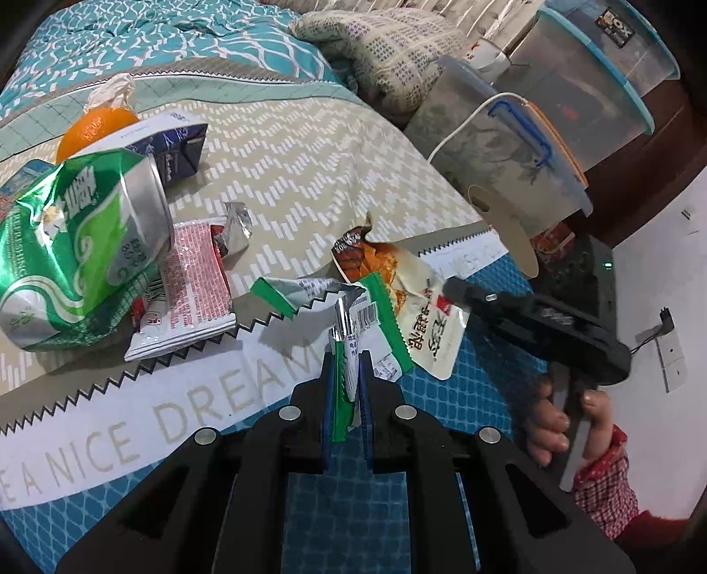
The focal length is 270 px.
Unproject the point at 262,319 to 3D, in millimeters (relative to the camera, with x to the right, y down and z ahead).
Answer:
(-47, 13, 146)

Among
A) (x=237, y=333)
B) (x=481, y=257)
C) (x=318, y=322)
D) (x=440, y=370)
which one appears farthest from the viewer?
(x=481, y=257)

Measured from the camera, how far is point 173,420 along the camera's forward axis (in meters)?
0.100

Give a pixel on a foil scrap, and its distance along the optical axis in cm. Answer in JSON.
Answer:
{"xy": [236, 225], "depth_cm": 17.0}

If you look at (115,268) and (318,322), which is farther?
(318,322)

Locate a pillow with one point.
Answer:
(379, 58)

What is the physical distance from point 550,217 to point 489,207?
0.500 ft

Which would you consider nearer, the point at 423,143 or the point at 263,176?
the point at 263,176

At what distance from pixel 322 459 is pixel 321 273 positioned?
13.2 centimetres

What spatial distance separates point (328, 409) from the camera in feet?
0.271

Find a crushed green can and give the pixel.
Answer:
[79, 247]

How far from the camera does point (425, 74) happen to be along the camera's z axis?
45.3 cm

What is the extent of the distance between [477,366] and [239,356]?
0.190 m

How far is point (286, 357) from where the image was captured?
142 mm

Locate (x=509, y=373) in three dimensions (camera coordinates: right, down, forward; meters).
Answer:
(0.164, 0.077, 0.229)

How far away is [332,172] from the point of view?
9.83 inches

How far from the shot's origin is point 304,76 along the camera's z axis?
425 millimetres

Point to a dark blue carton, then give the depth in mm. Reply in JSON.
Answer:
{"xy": [176, 141], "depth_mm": 129}

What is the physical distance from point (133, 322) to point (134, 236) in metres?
0.050

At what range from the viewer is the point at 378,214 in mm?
248

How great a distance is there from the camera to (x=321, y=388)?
94 mm
